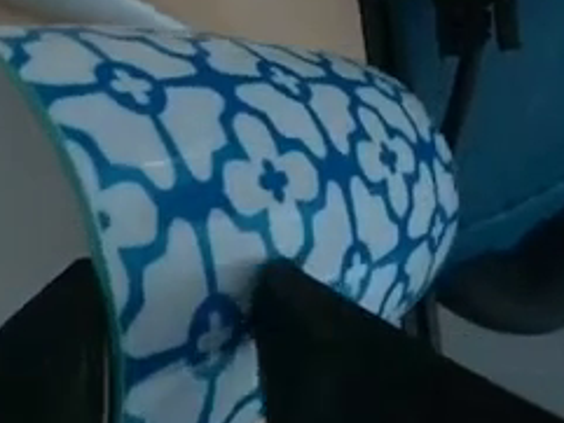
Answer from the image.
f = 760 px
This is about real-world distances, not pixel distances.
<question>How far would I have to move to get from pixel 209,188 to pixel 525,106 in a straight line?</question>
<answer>40.1 cm.</answer>
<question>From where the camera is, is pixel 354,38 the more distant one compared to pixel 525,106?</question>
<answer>No.</answer>
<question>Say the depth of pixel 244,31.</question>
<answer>22.5 cm.</answer>
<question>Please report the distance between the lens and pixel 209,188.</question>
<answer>9.9 cm.</answer>
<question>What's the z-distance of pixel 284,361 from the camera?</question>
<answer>9.4 cm.</answer>
